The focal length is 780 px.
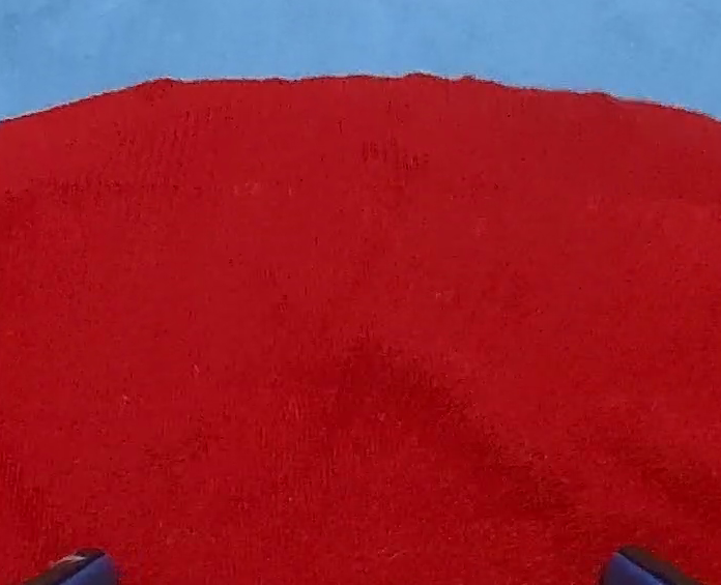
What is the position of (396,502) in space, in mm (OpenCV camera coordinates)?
(7, 39, 139)

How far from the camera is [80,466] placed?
0.14 m

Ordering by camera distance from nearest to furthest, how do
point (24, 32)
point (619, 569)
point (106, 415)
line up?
point (619, 569), point (106, 415), point (24, 32)

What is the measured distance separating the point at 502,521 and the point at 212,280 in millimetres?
89

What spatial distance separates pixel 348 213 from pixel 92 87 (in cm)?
14.6

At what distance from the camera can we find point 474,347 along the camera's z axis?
0.17m

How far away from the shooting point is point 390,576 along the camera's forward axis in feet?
0.42

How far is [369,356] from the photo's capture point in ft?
0.52

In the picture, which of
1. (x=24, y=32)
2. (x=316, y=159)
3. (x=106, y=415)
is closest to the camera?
(x=106, y=415)

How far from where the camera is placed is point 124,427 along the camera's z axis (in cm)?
15.1

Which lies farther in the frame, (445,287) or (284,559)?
(445,287)

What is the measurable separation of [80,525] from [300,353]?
5.8cm

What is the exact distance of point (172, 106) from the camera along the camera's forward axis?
0.23 meters

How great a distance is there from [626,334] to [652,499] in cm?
4.6

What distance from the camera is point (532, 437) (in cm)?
14.7

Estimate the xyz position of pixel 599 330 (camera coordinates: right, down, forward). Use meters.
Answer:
(0.056, 0.008, 0.174)

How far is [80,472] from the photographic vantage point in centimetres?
14.3

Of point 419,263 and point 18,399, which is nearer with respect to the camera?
point 18,399

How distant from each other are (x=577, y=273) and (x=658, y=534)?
0.07 m

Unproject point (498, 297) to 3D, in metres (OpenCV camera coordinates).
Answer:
(0.033, 0.001, 0.181)

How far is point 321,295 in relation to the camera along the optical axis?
6.97 inches

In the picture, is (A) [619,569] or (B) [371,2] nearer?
(A) [619,569]

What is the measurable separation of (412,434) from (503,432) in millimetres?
18
